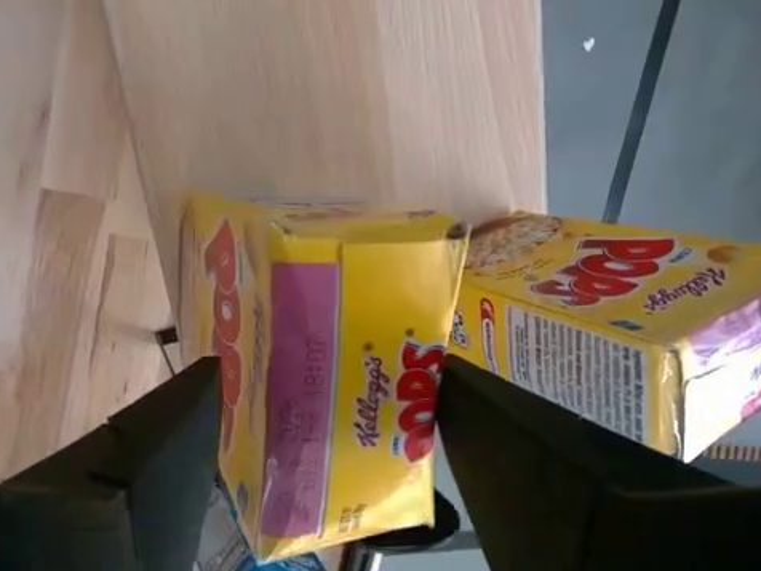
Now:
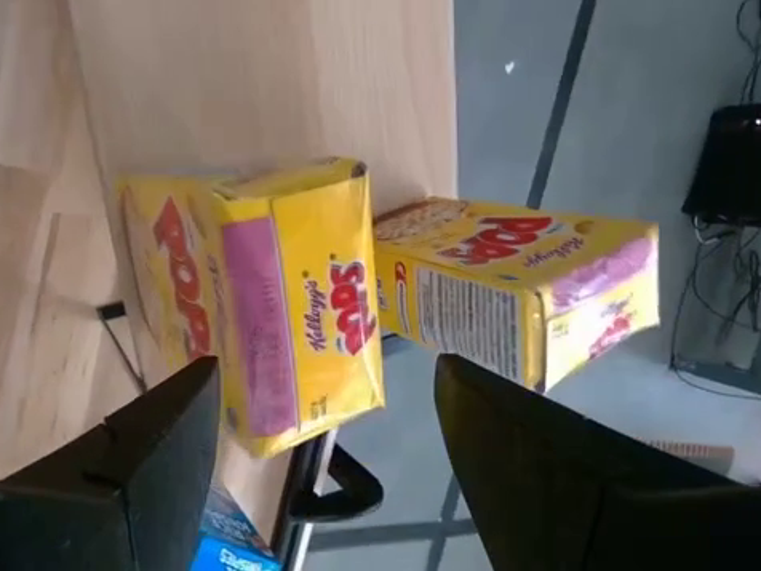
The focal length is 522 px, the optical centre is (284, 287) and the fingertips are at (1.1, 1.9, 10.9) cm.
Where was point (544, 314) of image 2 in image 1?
[682, 376]
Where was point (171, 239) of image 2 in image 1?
[221, 267]
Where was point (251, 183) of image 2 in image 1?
[322, 220]
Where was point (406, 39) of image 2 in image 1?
[486, 33]
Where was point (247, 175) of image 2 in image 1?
[318, 209]
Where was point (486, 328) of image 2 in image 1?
[601, 385]
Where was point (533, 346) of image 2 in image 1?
[665, 412]
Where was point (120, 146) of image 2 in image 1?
[167, 170]
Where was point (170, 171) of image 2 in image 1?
[229, 192]
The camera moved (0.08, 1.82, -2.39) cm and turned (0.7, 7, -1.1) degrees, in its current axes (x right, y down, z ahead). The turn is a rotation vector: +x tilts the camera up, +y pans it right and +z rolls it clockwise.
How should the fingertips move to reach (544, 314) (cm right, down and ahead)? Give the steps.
In image 1: (682, 376)
Lens distortion: small
Corrected for the turn = (682, 376) rotated by (-0.7, -7, 1.1) degrees = (588, 382)
Disparity in y = 382 - 314 = 68 px
Pixels from centre = 382 - 287 = 95 px
Depth = (focal length * move down - pixels from centre * move ahead) / disparity = (522 * 1.82 - 95 * (-2.39)) / 68 = (950.04 - (-227.05)) / 68 = 1177.09 / 68 = 17.3 cm
Right of the camera = (x - centre x) * depth / focal length = (544 - 284) * 17.3 / 522 = 8.6 cm
Down from the camera = (y - centre y) * depth / focal length = (314 - 287) * 17.3 / 522 = 0.9 cm
From the fingertips = (right, down, depth) - fingertips = (8.6, 0.9, 17.3) - (1.1, 1.9, 10.9) = (7.5, -1.0, 6.4) cm
If I closed now, would that point be between the fingertips? no
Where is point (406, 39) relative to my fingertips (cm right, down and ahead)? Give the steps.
In image 1: (486, 33)
Lens distortion: small
Corrected for the turn = (486, 33) rotated by (-0.7, -7, 1.1) degrees = (419, 54)
Disparity in y = 54 - 39 = 15 px
Pixels from centre = 54 - 287 = -233 px
Depth = (focal length * move down - pixels from centre * move ahead) / disparity = (522 * 1.82 - (-233) * (-2.39)) / 15 = (950.04 - 556.87) / 15 = 393.17 / 15 = 26.2 cm
Right of the camera ≈ 6.2 cm
Down from the camera ≈ -12.6 cm
From the fingertips = (right, down, depth) - fingertips = (6.2, -12.6, 26.2) - (1.1, 1.9, 10.9) = (5.1, -14.5, 15.3) cm
If I closed now, would that point be between the fingertips? no
